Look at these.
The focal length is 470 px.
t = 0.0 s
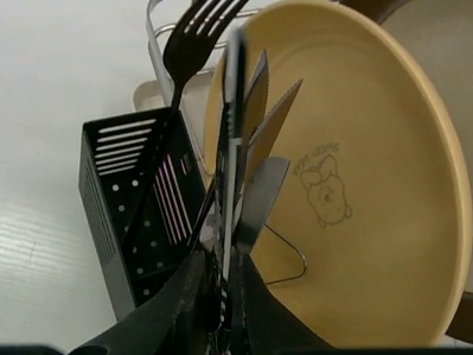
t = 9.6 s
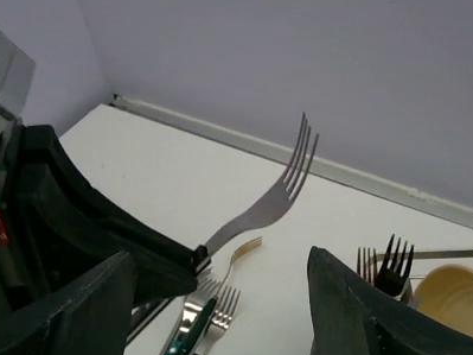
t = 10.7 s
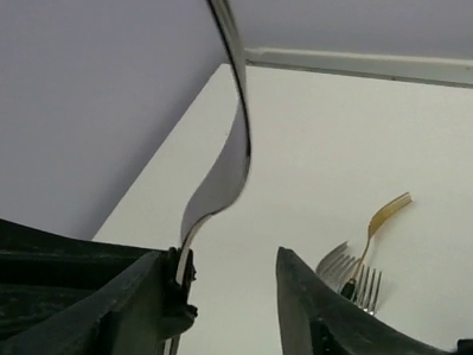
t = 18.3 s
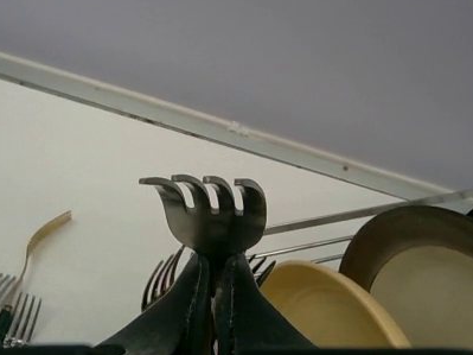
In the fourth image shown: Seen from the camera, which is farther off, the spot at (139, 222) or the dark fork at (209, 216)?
The spot at (139, 222)
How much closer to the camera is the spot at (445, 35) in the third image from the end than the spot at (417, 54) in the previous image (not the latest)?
3.3 inches
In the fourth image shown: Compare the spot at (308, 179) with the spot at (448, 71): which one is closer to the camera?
The spot at (448, 71)
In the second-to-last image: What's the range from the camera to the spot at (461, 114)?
19.9 inches
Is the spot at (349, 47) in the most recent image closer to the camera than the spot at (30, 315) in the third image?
Nope
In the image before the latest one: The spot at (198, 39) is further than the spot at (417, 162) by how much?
12.5 inches
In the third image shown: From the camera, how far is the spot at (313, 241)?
20.3 inches
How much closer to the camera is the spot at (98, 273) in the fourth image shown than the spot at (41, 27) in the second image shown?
13.5 inches
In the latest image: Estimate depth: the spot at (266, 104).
22.0 inches
